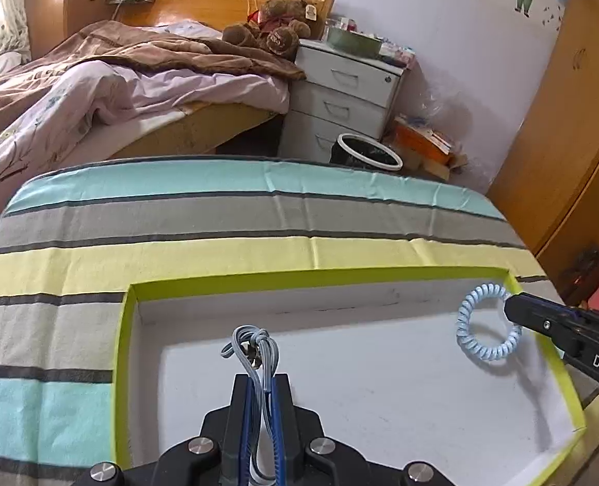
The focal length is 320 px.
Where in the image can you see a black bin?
(366, 152)

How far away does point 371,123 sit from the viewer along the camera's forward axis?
1151mm

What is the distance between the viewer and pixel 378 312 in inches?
7.81

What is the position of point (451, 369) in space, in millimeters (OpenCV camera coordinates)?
(102, 77, 178)

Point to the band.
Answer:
(487, 325)

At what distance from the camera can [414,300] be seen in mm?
211

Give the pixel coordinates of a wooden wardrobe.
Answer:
(577, 147)

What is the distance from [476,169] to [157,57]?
4.956 feet

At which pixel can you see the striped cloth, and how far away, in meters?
[216, 219], 0.233 meters

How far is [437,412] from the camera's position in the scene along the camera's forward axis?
0.15 m

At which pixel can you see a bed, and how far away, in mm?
[61,96], 408 mm

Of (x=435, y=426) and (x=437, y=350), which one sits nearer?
(x=435, y=426)

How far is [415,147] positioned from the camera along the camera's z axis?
1.34m

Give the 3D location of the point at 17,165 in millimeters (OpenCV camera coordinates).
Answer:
(-431, -152, 344)

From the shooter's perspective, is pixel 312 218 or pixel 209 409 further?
pixel 312 218

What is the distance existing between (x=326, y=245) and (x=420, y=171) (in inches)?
51.33

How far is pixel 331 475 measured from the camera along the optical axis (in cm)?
6.0

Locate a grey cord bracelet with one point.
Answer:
(255, 353)

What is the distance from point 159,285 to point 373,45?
3.977 ft

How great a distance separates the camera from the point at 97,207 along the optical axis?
0.712 ft

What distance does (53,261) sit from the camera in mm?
169

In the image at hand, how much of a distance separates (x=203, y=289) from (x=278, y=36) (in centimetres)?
119.2

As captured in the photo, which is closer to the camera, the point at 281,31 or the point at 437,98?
the point at 281,31
